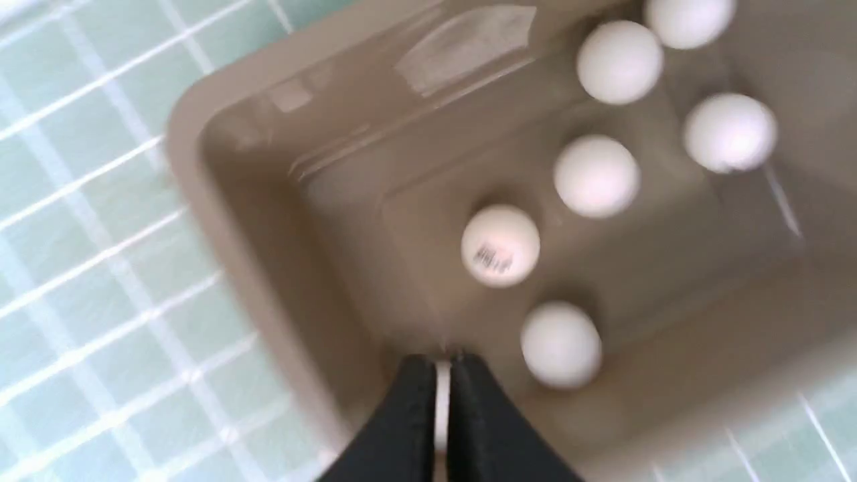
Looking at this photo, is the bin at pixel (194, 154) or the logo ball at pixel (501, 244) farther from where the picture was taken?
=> the logo ball
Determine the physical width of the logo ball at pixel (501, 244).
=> 4.0 cm
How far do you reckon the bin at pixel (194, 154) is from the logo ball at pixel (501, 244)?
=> 14.4 cm
